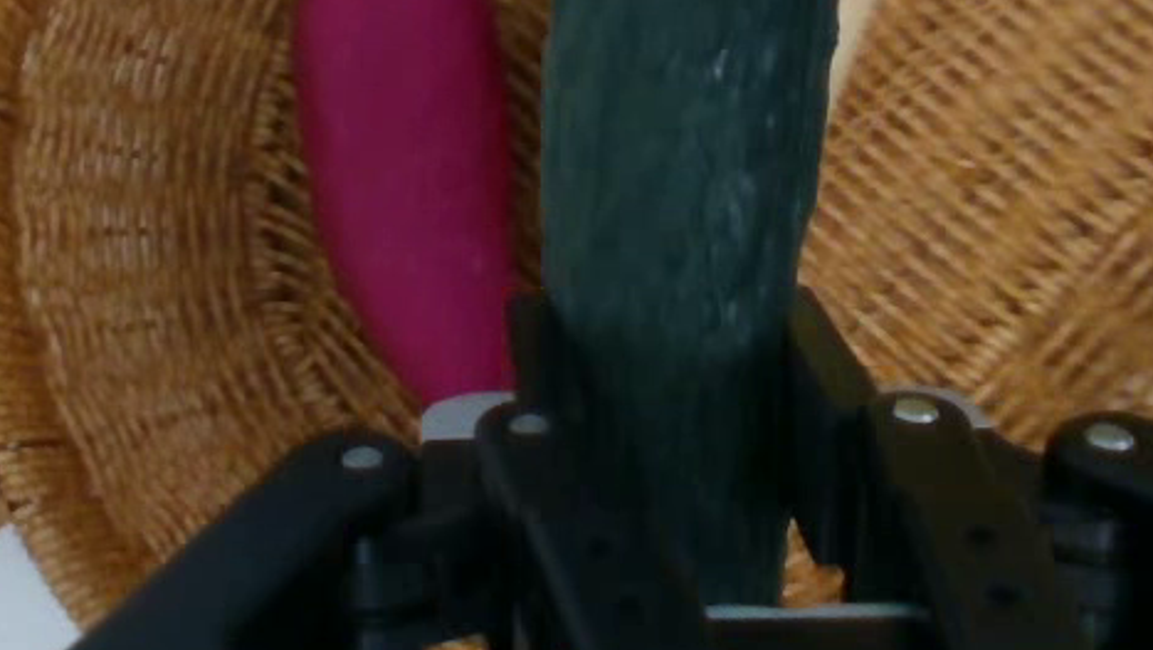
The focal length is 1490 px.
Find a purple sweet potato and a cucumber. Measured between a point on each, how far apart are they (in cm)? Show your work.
Purple sweet potato: pixel (403, 171), depth ≈ 30.5 cm
Cucumber: pixel (699, 60), depth ≈ 16.4 cm
Offset across the image ≈ 3.6 cm
Depth offset = 30.5 − 16.4 = 14.1 cm
Total distance = √(offset across the image² + depth offset²) = √(3.6² + 14.1²) = 14.6 cm
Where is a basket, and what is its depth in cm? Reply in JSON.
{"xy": [102, 107], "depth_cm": 33.3}
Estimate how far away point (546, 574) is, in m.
0.116
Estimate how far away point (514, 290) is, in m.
0.312
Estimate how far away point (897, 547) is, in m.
0.127
